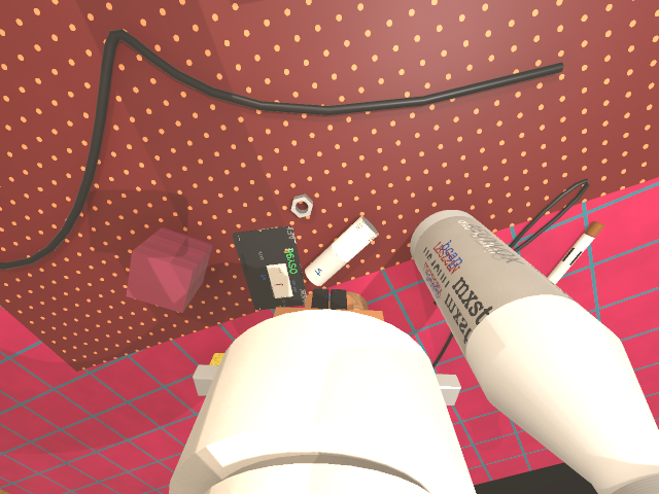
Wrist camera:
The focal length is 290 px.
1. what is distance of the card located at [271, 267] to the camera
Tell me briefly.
Roughly 27.2 cm.
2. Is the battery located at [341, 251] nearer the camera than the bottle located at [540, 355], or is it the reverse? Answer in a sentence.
The bottle is closest.
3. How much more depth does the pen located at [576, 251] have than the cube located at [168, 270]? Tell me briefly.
About 3.8 cm further away.
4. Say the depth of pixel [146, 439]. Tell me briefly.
About 39.6 cm from the camera.
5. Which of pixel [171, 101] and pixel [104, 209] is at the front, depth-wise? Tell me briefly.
Pixel [171, 101].
